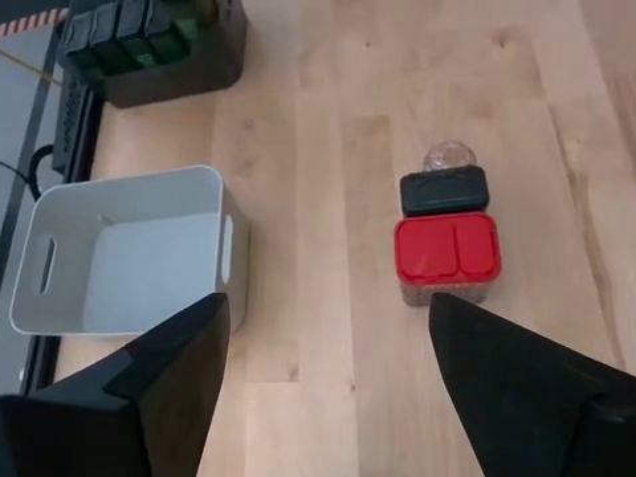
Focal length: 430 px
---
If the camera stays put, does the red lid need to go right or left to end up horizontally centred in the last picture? left
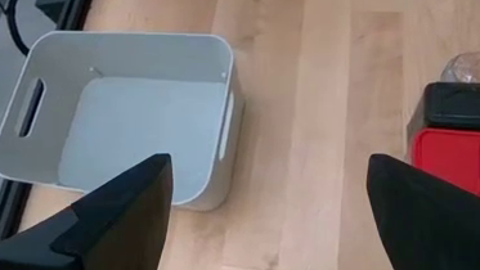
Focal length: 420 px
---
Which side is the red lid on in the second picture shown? right
